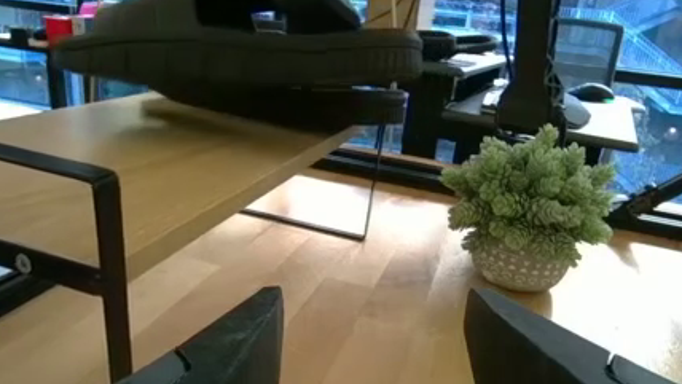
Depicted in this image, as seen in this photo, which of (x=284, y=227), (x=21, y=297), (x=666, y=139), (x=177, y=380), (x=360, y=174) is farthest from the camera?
(x=666, y=139)

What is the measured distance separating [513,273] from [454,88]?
28.12 inches

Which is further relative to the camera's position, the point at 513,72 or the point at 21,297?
the point at 513,72

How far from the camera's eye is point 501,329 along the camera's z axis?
8.7cm

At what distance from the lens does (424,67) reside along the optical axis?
1.119 meters

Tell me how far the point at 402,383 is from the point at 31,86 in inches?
166.41

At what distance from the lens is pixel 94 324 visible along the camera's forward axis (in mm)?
372

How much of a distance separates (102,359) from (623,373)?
1.134 ft

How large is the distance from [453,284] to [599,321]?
0.431 feet

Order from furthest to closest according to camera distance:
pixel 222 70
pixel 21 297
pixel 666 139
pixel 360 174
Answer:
pixel 666 139, pixel 360 174, pixel 21 297, pixel 222 70

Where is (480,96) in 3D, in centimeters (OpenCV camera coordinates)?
(33.1, -22.6, 125.1)

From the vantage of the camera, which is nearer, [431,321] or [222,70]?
[222,70]

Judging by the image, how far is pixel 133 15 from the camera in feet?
1.070

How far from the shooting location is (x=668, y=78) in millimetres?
2703

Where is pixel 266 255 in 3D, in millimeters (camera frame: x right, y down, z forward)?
(-73, 63, 505)

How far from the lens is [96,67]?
1.069ft

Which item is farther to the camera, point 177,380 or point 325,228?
point 325,228

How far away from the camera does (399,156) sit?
857 millimetres

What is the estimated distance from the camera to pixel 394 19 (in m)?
1.295

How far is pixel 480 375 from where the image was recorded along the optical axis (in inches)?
3.75

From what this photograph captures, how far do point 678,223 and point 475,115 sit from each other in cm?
50.5

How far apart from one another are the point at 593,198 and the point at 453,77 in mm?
704

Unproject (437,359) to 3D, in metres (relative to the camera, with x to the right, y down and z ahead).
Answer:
(0.071, 0.123, 0.375)
